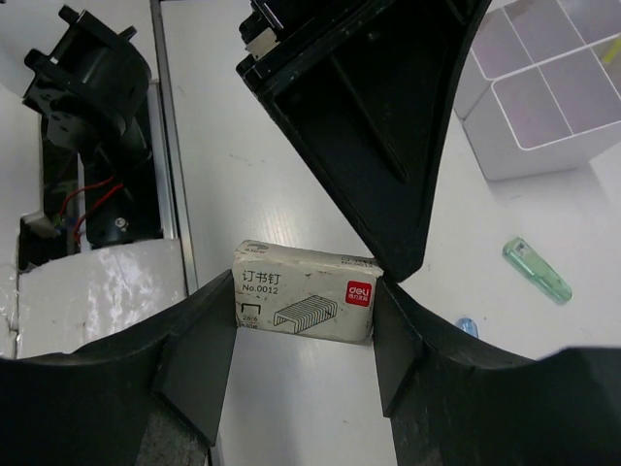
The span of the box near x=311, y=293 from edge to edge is 30mm.
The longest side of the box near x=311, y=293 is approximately 49mm.
